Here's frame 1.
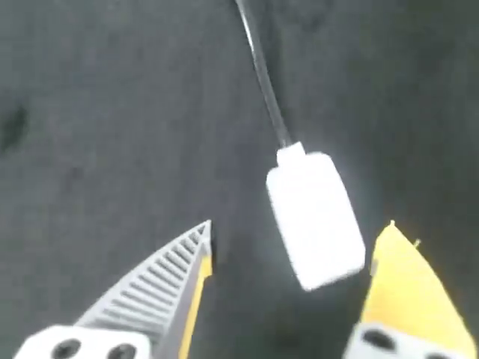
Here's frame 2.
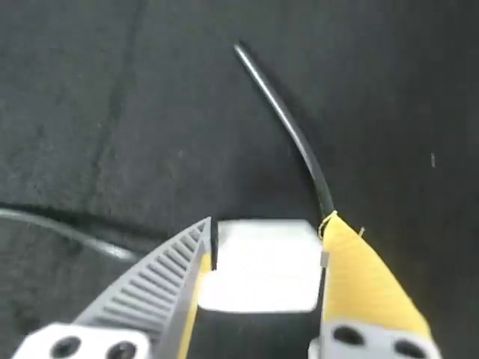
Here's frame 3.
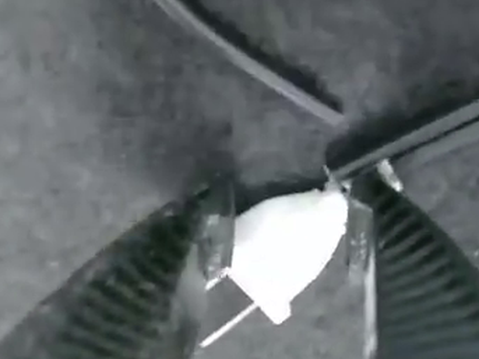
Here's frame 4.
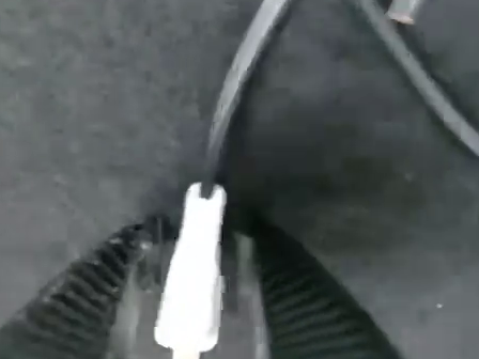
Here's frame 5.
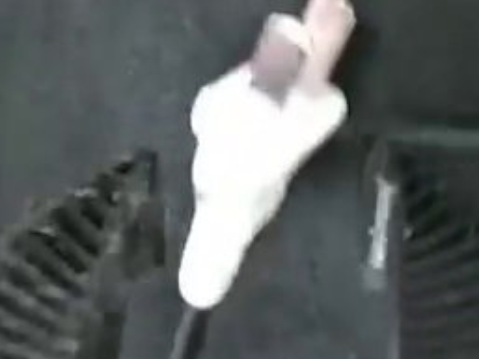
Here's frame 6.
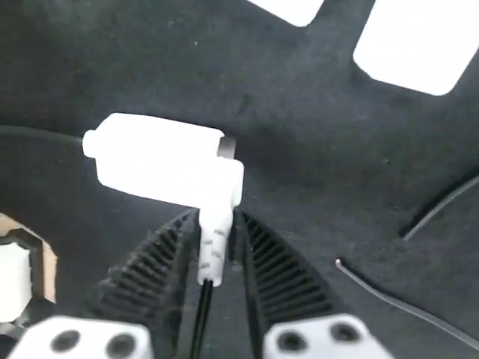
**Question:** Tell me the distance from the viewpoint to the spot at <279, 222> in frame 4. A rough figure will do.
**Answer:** 112 millimetres.

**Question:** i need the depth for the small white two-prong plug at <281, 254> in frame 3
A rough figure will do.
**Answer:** 119 millimetres.

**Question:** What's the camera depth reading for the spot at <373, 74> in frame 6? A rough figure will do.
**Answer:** 111 millimetres.

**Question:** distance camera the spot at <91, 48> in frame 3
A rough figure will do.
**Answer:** 93 millimetres.

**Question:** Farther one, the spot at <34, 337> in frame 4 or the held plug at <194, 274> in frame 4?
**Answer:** The held plug at <194, 274> in frame 4.

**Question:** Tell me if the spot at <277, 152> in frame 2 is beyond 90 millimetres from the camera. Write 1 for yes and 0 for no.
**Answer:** 1

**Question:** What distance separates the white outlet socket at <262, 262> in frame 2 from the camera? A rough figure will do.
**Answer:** 137 millimetres.

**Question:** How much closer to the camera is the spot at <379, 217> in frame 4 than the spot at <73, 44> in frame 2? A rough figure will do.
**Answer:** 21 millimetres.

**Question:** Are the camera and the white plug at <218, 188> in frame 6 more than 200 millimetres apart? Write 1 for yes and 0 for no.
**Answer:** 0

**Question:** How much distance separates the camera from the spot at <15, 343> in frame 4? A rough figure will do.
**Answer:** 84 millimetres.

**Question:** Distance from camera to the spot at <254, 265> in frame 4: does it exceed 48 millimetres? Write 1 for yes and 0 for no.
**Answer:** 1

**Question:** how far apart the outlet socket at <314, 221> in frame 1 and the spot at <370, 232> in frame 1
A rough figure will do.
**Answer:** 41 millimetres.

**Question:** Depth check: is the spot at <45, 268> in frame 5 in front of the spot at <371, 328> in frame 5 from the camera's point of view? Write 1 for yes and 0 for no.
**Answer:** 1

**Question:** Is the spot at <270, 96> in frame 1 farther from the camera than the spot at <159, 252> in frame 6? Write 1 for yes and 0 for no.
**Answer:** 1

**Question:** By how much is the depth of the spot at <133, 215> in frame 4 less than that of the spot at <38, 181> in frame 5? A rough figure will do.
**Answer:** 30 millimetres.

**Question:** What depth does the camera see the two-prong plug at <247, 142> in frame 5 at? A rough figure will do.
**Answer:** 122 millimetres.

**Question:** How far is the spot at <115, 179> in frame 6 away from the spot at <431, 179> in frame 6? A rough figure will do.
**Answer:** 139 millimetres.

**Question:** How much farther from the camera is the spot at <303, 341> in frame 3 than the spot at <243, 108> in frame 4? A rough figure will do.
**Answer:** 57 millimetres.

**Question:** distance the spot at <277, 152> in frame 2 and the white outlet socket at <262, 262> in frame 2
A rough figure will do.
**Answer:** 47 millimetres.

